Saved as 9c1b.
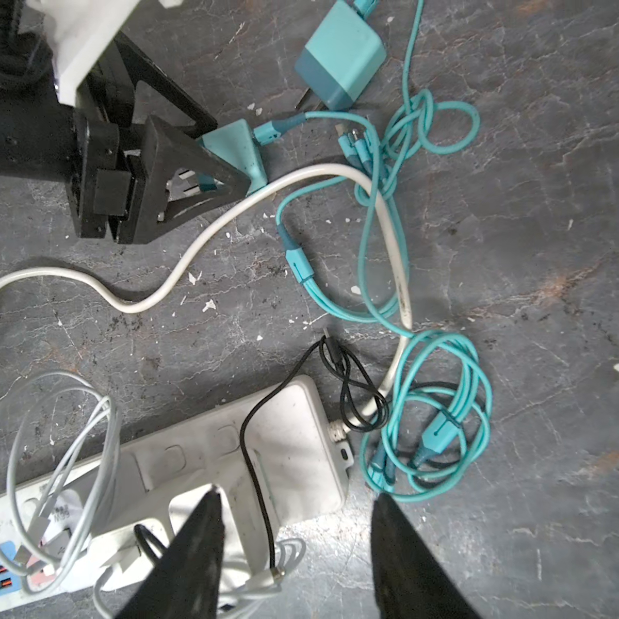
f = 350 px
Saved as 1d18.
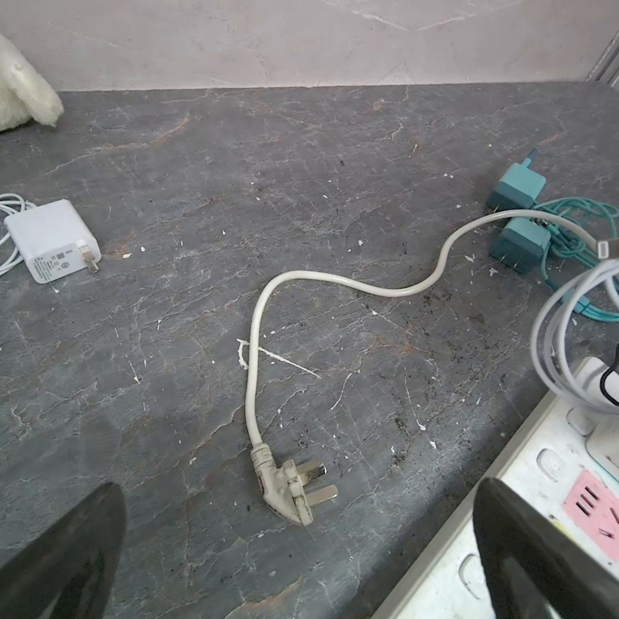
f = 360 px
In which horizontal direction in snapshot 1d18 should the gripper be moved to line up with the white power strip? right
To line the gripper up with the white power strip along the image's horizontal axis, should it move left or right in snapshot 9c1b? left
